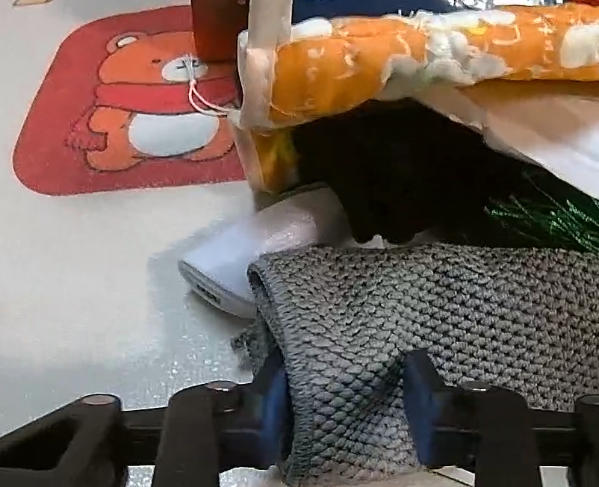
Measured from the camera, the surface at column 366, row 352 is 13.5 cm away.
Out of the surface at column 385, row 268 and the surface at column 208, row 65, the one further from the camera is the surface at column 208, row 65.
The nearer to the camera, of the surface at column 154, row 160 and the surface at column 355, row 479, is the surface at column 355, row 479.
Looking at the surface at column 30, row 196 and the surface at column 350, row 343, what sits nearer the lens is the surface at column 350, row 343.
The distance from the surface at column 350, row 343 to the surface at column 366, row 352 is 0.5 cm.
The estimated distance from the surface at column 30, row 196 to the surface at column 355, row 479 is 18.6 cm.
